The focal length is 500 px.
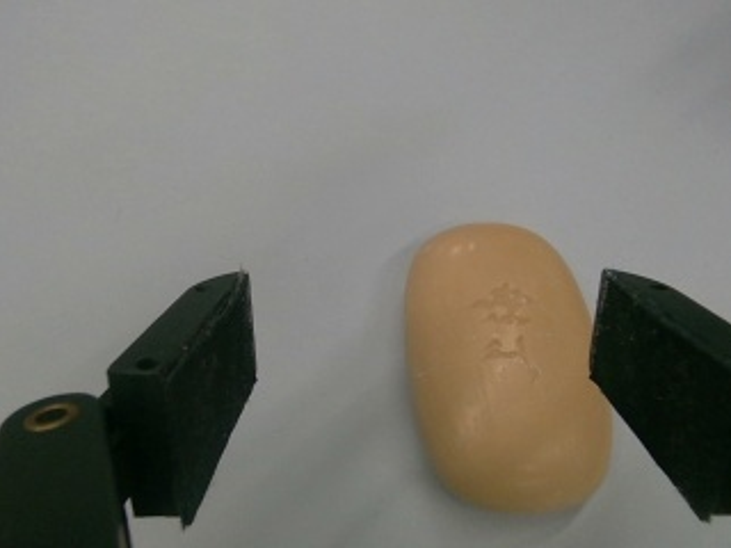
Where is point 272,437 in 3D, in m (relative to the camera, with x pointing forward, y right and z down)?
(0.153, -0.028, 0.050)

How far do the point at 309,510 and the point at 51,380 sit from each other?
0.096 metres

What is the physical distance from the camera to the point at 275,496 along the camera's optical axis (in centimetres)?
14.4

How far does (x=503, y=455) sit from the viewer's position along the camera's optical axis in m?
0.128

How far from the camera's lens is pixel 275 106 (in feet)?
0.756

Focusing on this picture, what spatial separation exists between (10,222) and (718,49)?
1.097 ft

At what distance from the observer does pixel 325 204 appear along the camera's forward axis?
0.654 ft

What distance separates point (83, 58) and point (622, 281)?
0.902ft

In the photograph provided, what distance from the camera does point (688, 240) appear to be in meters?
0.185

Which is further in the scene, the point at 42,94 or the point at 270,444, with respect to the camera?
the point at 42,94

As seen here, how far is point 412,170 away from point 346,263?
2.09 inches

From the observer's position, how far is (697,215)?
0.626 feet

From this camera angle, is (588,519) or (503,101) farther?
(503,101)

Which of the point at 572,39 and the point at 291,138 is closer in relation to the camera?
the point at 291,138

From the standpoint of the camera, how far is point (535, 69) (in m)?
0.238

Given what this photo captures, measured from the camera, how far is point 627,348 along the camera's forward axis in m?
0.088

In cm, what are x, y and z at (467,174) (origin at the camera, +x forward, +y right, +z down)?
(20.5, 4.2, -4.1)

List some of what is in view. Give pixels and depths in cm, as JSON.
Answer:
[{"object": "soap bar", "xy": [505, 368], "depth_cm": 13.4}]
